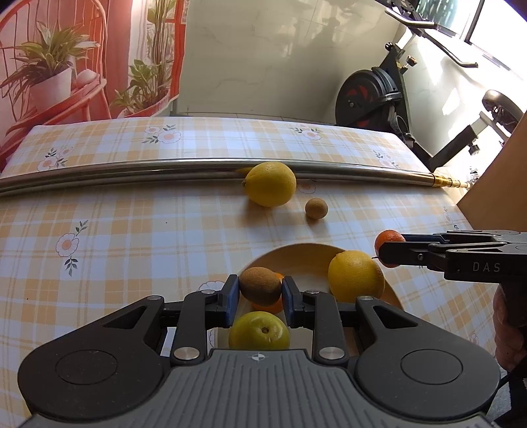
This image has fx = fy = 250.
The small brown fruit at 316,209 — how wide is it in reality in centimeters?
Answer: 3.0cm
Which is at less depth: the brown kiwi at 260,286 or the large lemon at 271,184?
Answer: The brown kiwi
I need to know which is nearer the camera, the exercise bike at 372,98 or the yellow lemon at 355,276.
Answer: The yellow lemon
